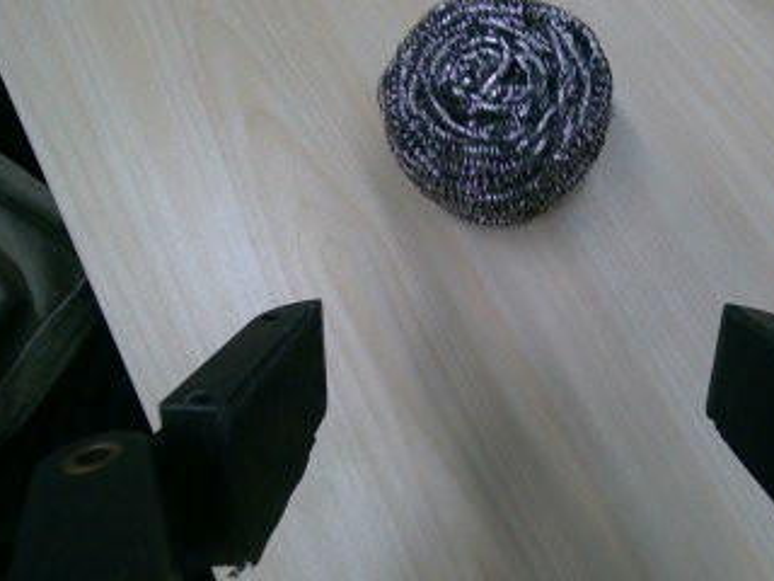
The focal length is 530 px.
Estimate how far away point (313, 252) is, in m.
0.161
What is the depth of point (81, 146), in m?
0.169
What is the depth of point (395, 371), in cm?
15.4
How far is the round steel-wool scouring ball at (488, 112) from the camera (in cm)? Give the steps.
True span ~ 5.8 cm
Endpoints: (383, 112), (610, 112)
Span in pixels = 610 - 383 = 227 px
Depth = focal length * true span / span in pixels = 530 * 5.8 / 227 = 13.5 cm
